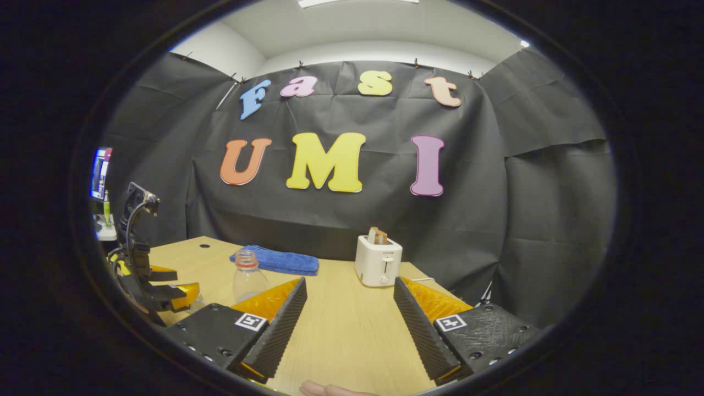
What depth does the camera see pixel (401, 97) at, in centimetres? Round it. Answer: 78 cm
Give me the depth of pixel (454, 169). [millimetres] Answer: 673 mm
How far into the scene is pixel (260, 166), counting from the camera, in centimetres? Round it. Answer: 82 cm
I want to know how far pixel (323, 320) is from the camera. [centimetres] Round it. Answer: 32 cm
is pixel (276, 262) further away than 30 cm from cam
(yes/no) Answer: Yes
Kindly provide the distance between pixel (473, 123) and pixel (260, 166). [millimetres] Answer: 1129 mm
